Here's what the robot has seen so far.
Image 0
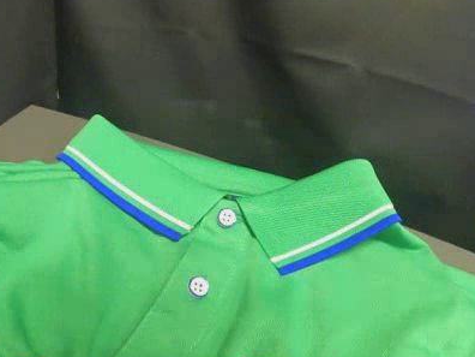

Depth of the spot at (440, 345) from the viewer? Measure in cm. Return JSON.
{"value_cm": 16.0}
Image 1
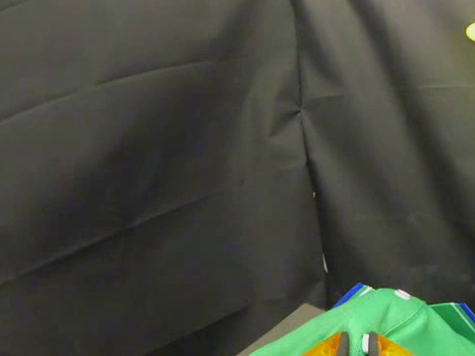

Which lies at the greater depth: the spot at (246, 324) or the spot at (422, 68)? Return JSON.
{"value": "spot at (246, 324)"}
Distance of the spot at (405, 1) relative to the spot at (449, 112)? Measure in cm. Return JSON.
{"value_cm": 36.2}
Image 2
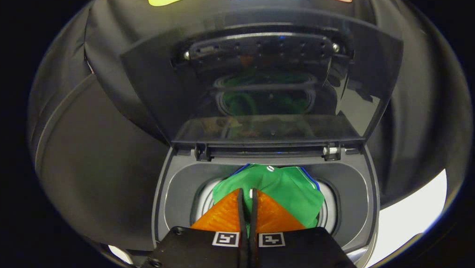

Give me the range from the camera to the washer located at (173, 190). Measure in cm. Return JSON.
{"value_cm": 25.6}
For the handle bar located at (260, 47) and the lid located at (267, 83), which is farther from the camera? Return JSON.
{"value": "lid"}
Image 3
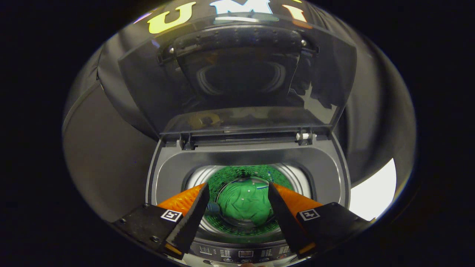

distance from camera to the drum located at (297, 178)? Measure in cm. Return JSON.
{"value_cm": 22.2}
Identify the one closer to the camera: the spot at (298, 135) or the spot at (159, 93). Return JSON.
{"value": "spot at (159, 93)"}
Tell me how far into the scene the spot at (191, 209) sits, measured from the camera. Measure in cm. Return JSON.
{"value_cm": 8.2}
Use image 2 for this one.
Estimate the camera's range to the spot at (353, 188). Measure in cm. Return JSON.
{"value_cm": 17.2}
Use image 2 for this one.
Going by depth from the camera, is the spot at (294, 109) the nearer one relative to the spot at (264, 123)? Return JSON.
{"value": true}
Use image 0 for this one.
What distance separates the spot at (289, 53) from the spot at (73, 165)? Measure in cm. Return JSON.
{"value_cm": 58.5}
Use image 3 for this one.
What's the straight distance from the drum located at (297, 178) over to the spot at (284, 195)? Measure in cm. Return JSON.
{"value_cm": 13.8}
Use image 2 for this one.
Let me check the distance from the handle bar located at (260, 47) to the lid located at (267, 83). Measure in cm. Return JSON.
{"value_cm": 4.8}
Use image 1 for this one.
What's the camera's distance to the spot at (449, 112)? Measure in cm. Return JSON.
{"value_cm": 62.4}
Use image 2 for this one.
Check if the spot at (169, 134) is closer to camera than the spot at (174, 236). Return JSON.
{"value": false}
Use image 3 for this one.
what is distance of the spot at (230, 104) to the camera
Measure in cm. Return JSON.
{"value_cm": 17.0}
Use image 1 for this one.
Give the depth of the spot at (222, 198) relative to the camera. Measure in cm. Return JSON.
{"value_cm": 78.5}
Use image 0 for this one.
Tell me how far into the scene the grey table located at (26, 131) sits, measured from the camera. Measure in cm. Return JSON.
{"value_cm": 26.7}
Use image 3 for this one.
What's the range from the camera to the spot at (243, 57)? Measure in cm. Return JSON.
{"value_cm": 11.0}
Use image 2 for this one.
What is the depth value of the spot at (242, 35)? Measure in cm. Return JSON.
{"value_cm": 11.6}
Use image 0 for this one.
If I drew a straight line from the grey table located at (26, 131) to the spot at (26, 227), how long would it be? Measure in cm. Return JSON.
{"value_cm": 13.4}
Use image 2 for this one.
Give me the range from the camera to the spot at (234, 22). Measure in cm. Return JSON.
{"value_cm": 10.7}
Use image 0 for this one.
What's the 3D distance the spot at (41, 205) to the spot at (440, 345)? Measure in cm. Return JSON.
{"value_cm": 21.9}
